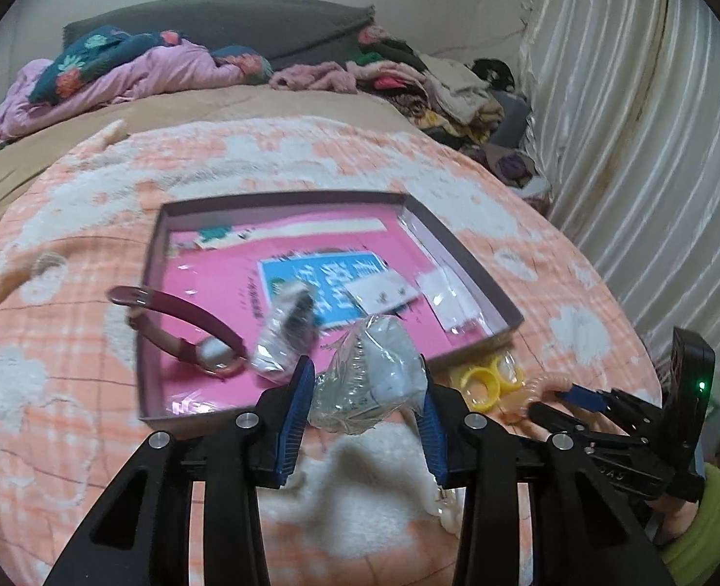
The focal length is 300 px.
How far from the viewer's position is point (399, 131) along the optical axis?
2.688 ft

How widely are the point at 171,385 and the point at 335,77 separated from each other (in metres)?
1.481

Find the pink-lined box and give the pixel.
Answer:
[151, 284]

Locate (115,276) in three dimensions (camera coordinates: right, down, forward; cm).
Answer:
(-22.9, -1.5, 21.0)

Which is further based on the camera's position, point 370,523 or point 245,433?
point 370,523

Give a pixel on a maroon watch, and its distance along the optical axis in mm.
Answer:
(200,343), 189 mm

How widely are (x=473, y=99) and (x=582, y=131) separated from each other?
2.183 feet

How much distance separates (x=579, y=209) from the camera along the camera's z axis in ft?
4.008

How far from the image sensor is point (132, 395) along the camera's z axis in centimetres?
15.3

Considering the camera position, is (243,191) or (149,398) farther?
(243,191)

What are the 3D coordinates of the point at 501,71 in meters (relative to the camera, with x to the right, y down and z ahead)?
(0.989, -1.540, 1.486)

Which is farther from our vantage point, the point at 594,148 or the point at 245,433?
the point at 594,148

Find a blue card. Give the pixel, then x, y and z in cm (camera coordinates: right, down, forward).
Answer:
[331,284], at (-2.5, -0.7, 26.7)

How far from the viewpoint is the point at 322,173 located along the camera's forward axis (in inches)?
17.87

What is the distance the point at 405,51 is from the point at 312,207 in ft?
6.081

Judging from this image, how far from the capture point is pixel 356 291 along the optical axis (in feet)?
0.835

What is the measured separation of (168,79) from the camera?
2.730 feet

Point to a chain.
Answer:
[368,377]

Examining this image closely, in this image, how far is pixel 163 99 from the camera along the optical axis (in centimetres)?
80.2

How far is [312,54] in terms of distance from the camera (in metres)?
1.436

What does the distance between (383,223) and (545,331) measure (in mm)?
239
